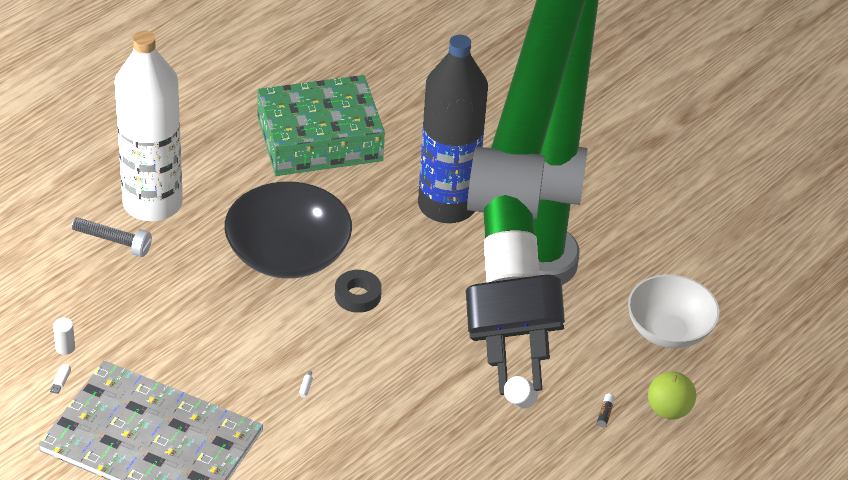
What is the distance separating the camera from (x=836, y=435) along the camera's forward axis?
2981mm

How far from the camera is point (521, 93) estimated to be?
8.969ft

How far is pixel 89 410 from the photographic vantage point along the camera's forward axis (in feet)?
9.611

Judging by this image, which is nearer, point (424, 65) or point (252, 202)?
point (252, 202)

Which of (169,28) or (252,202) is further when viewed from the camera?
(169,28)

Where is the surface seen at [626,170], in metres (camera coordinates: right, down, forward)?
(0.306, -0.105, 3.329)

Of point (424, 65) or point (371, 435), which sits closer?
point (371, 435)

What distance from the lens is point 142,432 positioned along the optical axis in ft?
9.539

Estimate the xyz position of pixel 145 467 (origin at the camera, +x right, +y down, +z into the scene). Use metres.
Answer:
(-0.363, 0.296, 2.867)

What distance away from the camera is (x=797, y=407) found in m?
3.013

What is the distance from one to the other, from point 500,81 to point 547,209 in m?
0.451

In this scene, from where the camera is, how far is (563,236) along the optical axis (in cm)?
311.5

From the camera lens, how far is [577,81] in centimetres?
295.8

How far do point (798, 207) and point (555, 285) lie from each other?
767mm

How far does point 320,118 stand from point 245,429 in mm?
572

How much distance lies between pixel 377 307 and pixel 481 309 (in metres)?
0.466

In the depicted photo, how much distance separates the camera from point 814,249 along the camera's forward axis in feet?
10.597

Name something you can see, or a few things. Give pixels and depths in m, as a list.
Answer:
- battery (605,410): 2.973 m
- bolt (116,235): 3.144 m
